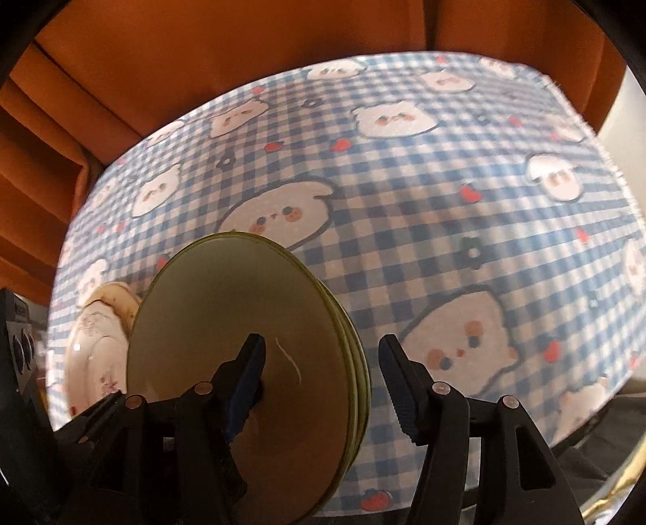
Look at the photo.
Q1. Pixel (480, 386) or pixel (184, 152), farther from camera?
A1. pixel (184, 152)

Q2. Range to pixel (233, 194)? In cm, please.
A2. 24.6

Q3. Work out whether pixel (362, 227) or pixel (438, 286) is the more distant one.
A3. pixel (362, 227)

Q4. Estimate the depth separation of pixel (248, 145) relative to pixel (353, 299). In cm, please.
A4. 8.8

Q5. How far would I have to move to get from pixel (438, 286) to pixel (233, 194) in a straight line? In cm, please.
A5. 21.9

